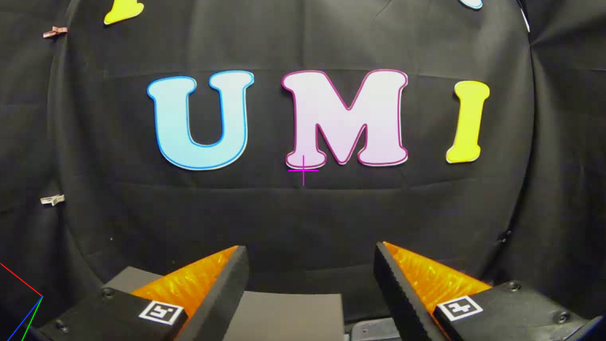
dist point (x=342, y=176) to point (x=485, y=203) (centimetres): 61
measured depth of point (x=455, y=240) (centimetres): 83
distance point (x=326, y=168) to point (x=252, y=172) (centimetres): 21
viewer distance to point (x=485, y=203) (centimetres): 80
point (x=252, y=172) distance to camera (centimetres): 73
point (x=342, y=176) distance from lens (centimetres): 74
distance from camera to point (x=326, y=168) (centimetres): 74
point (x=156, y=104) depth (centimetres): 67
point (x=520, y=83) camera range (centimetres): 69
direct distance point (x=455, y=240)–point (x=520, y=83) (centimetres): 78
